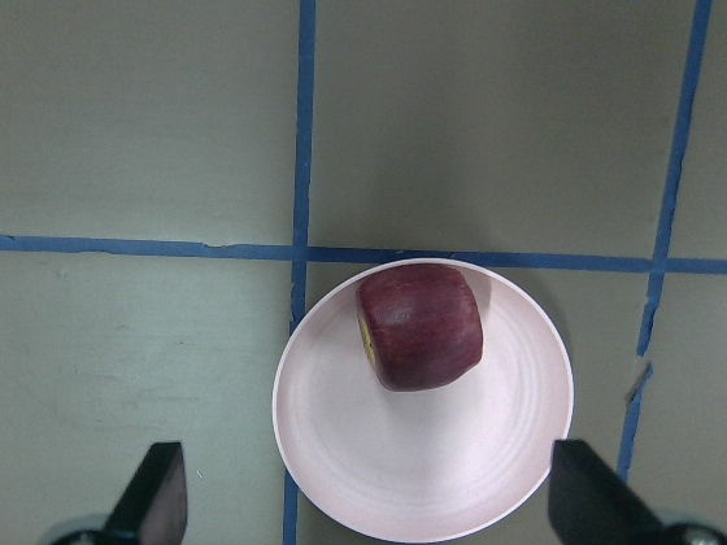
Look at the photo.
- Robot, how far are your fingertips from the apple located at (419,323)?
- 18.0 cm.
